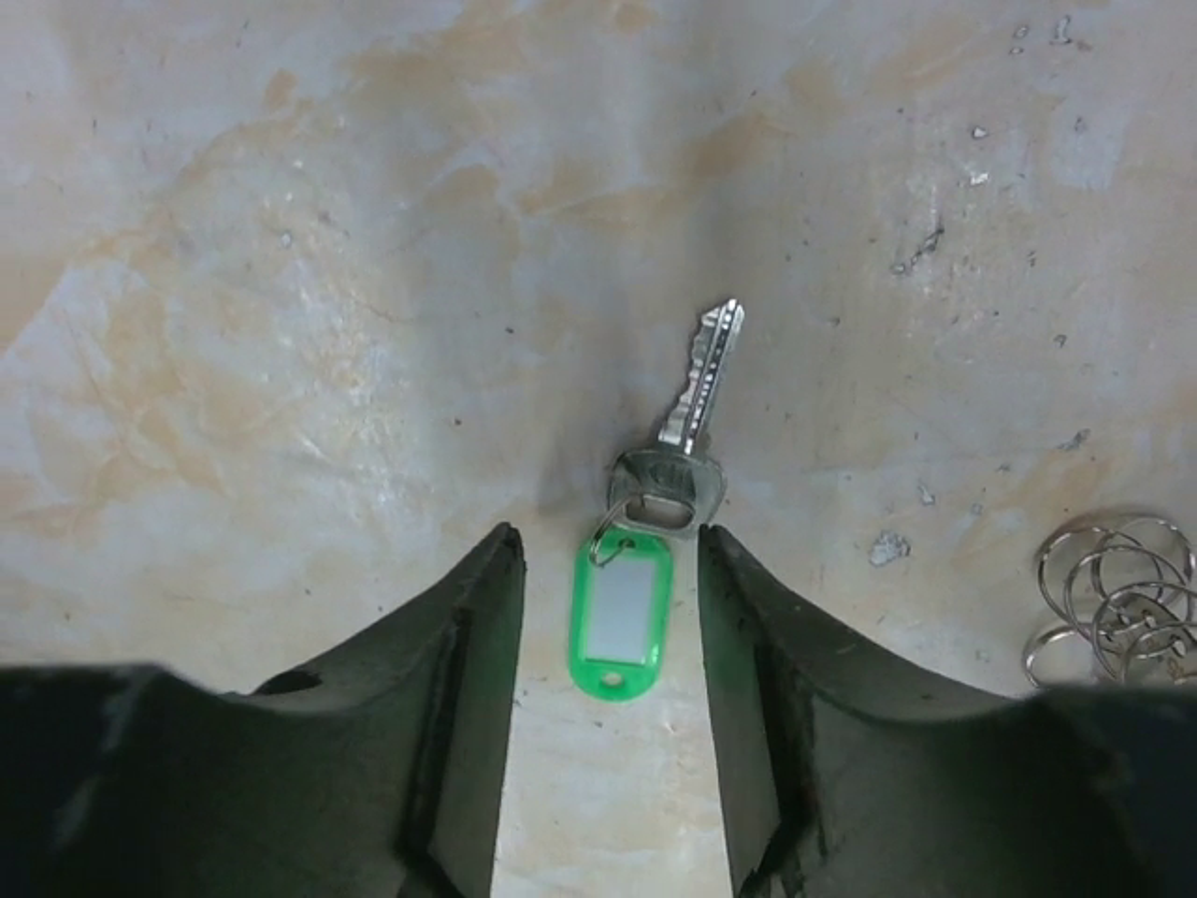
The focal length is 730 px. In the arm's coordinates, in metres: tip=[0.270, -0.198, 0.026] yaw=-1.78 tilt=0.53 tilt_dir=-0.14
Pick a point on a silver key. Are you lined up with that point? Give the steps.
Silver key: pixel (666, 491)
Where the gripper would land: (615, 521)
Error right in the image: about 0.011 m
Error up in the image: about 0.007 m
Image right, in the arm's axes = (cos(yaw), sin(yaw)) = (cos(-1.78), sin(-1.78)) = (-0.208, -0.978)
Image up, in the arm's axes = (-sin(yaw), cos(yaw)) = (0.978, -0.208)
Move = error right * image right + error up * image up = 0.011 * (-0.208, -0.978) + 0.007 * (0.978, -0.208) = (0.005, -0.012) m
Goal = tip + move = (0.270, -0.198) + (0.005, -0.012) = (0.275, -0.210) m
Distance to move = sqrt(0.005^2 + (-0.012)^2) = 0.013 m
Lined up (within 0.02 m)? 0.013 < 0.02, so yes
